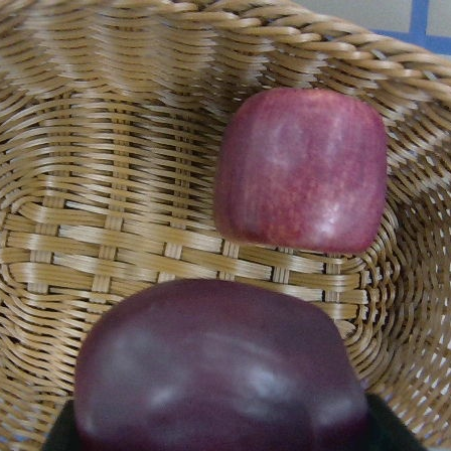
- Counting pixel columns from the left edge, does the maroon apple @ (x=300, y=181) come before the middle column?
= no
- To get the basket @ (x=40, y=136) out of the picture by the shortest sideways route, do I slide it right or left?
= left
